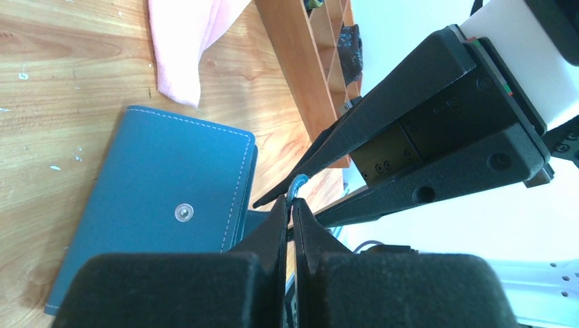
Need to know the nearer one: the spot at (141, 271) or the spot at (278, 109). the spot at (141, 271)
Guess how far the spot at (206, 111) is from the lens. Answer in metres. 0.23 meters
From the spot at (278, 109), how far is the spot at (141, 271) in metres? 0.34 meters
